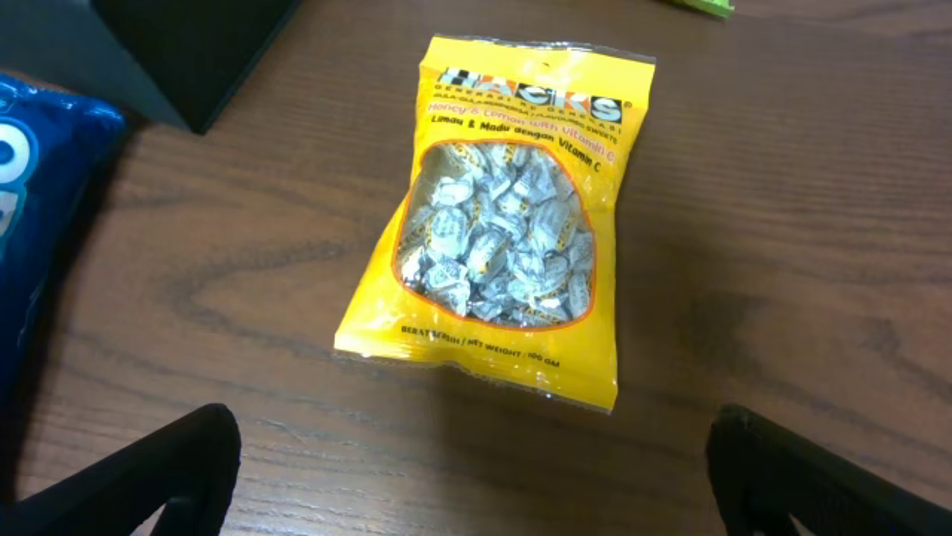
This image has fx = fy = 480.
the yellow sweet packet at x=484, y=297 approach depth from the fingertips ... 9.2 centimetres
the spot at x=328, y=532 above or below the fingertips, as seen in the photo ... Below
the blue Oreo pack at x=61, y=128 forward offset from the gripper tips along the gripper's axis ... 13.7 centimetres
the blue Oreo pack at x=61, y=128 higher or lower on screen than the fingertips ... Higher
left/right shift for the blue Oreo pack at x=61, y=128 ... Left by 17.6 centimetres
